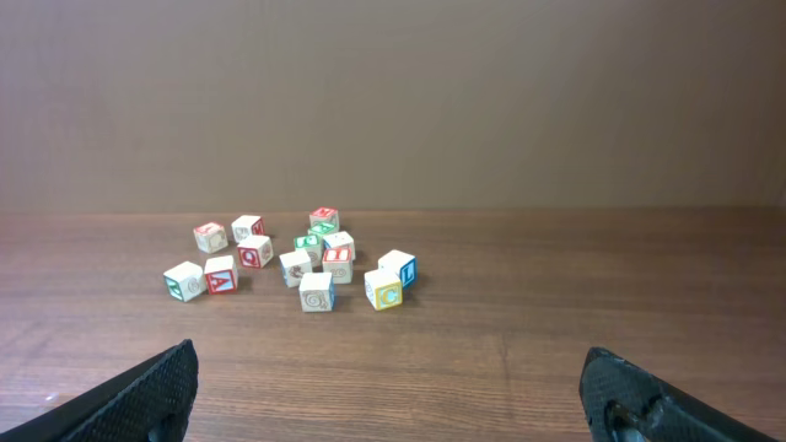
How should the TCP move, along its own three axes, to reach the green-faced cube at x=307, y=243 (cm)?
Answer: Move the gripper 10.2cm to the left, 15.6cm down and 35.6cm forward.
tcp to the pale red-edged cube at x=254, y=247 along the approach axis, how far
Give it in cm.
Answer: 35.6cm forward.
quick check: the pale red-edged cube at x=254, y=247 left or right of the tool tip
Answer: From what I can see, left.
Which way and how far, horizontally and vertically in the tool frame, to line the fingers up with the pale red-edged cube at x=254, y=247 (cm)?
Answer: Go 16.7cm to the left and 16.2cm down.
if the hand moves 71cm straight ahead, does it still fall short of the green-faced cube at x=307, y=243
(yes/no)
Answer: no
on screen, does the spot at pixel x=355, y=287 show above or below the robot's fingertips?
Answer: In the frame, the spot at pixel x=355, y=287 is above the robot's fingertips.
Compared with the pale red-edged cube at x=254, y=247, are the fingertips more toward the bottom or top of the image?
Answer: The fingertips are closer to the bottom edge than the pale red-edged cube at x=254, y=247.
